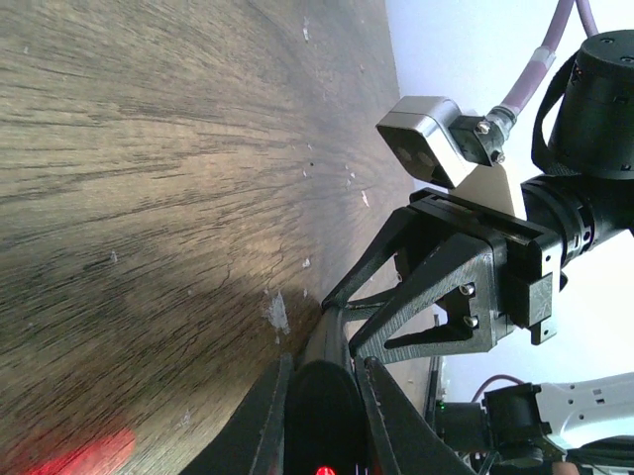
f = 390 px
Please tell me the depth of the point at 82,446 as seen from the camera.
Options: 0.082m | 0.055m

0.082m

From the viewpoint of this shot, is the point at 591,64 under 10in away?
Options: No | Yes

Yes

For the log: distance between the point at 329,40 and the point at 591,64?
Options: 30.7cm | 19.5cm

19.5cm

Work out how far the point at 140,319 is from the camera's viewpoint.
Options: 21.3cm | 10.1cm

10.1cm

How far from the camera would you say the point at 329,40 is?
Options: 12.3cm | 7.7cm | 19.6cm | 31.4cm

31.4cm

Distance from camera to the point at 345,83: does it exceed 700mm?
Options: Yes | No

No

